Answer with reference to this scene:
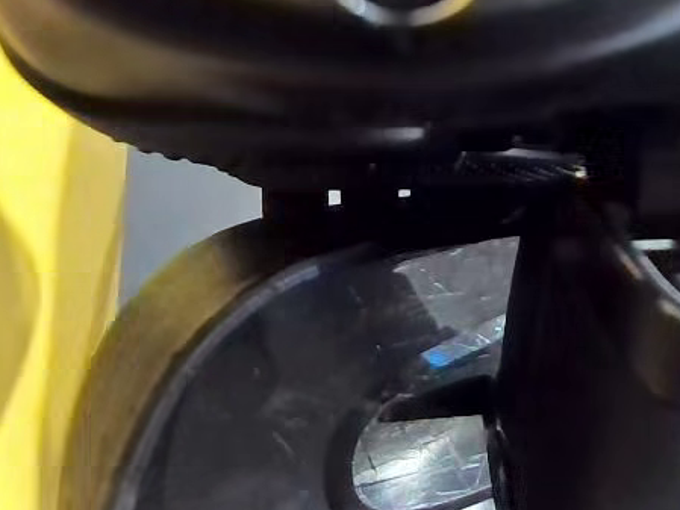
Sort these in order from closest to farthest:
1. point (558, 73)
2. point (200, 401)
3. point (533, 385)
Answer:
1. point (558, 73)
2. point (533, 385)
3. point (200, 401)

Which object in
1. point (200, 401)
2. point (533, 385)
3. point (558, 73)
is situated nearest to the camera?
point (558, 73)

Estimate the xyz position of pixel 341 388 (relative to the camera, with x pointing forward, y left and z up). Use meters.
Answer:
(0.111, 0.000, -0.033)

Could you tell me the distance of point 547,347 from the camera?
6.3 cm

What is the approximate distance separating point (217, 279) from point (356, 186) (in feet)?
0.102

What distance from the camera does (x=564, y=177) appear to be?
67 millimetres

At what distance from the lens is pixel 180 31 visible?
0.046 meters

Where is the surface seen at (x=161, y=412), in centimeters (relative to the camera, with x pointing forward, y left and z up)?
(8.6, 3.2, -2.9)

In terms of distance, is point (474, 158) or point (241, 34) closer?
point (241, 34)

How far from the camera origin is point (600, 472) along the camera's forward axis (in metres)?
0.058

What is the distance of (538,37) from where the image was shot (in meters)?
0.043

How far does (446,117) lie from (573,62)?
1.4 centimetres

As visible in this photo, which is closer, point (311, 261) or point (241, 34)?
point (241, 34)

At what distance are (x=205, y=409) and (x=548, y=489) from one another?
0.066m

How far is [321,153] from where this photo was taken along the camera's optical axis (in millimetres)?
63

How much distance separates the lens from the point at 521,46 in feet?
0.144

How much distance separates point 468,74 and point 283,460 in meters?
0.103

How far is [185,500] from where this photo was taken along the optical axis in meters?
0.108

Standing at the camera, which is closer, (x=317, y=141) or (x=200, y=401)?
(x=317, y=141)

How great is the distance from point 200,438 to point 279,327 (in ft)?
0.102

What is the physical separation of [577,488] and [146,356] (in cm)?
7.6

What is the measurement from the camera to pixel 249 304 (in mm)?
84

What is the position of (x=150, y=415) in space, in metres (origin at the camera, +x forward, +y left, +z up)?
(0.084, 0.033, -0.028)
